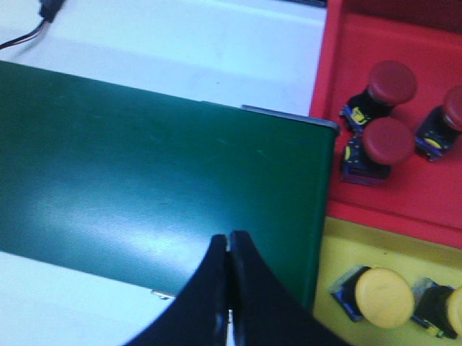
1. Which has less clearance from the photo's top edge, the yellow button at (384,295) or the red button at (387,138)?
the red button
2. To slide the red tray at (417,203) to the nearest side edge of the photo, which way should it move, right or left?
right
3. Which side should I shove the red button at (387,138) from, right or left, so it slides out of the frame across the more distant side edge?
right
4. Sliding the camera sideways to get the red tray at (417,203) out of the shot quickest, which way should it move, right or left?
left
